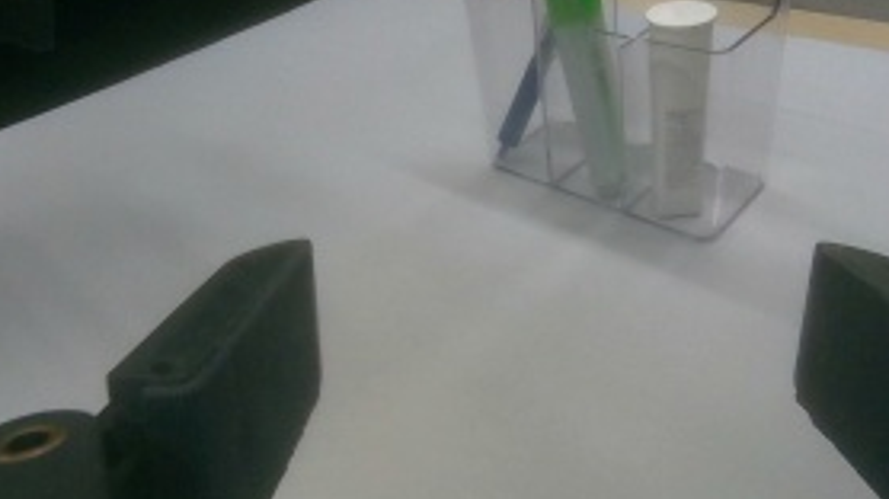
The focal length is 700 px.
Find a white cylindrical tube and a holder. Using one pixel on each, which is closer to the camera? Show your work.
White cylindrical tube: pixel (682, 17), depth ≈ 25.9 cm
Holder: pixel (554, 148), depth ≈ 32.5 cm
Compare the depths: 25.9 < 32.5
Answer: white cylindrical tube
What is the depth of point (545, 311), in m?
0.274
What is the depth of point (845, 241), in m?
0.286
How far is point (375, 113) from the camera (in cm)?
43.2
